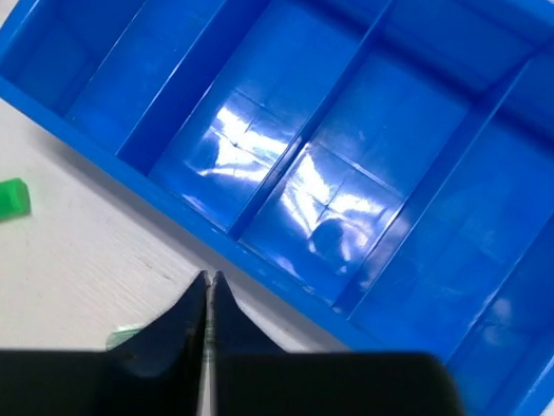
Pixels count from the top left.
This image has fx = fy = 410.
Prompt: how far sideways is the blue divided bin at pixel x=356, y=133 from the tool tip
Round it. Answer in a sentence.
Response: To line the gripper up with the blue divided bin, it needs to move 0.09 metres to the right.

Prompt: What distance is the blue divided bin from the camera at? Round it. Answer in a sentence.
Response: The picture puts the blue divided bin at a depth of 0.29 metres.

